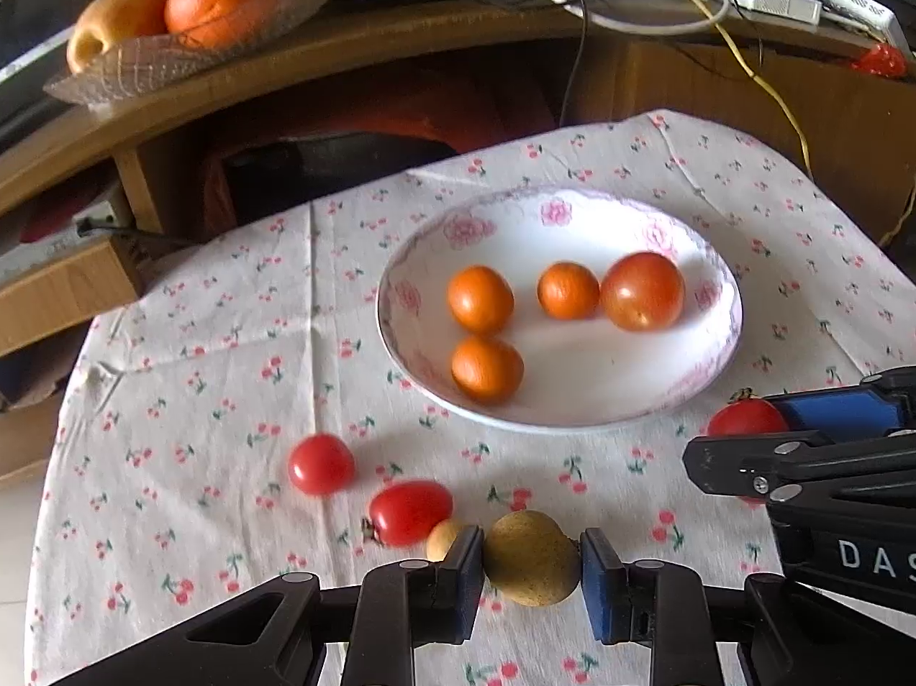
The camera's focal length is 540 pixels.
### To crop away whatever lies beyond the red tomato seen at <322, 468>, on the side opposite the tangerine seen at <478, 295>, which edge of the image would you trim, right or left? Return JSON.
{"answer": "left"}

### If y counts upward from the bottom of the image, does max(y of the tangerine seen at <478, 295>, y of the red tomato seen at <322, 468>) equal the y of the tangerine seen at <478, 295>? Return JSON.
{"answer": "yes"}

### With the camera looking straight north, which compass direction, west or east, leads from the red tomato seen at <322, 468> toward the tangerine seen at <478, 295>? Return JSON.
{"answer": "east"}

